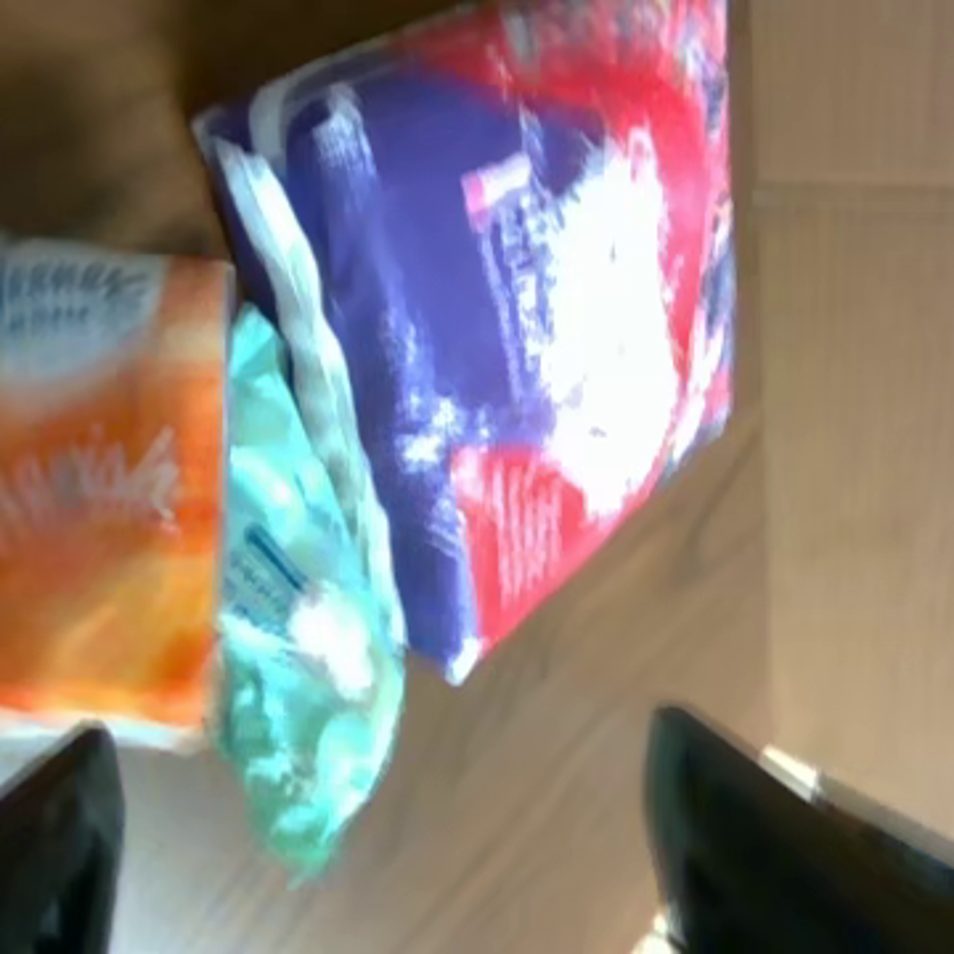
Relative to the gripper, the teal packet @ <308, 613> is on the left.
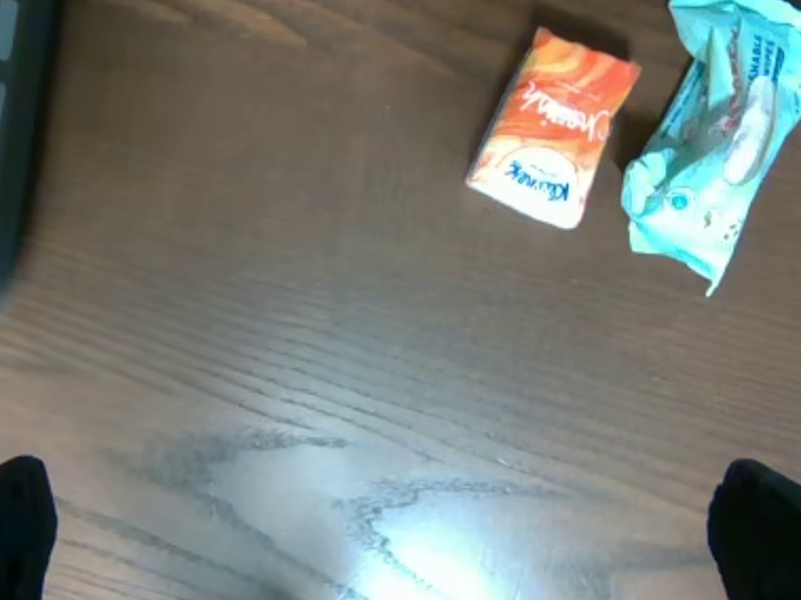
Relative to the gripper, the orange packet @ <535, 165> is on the right.
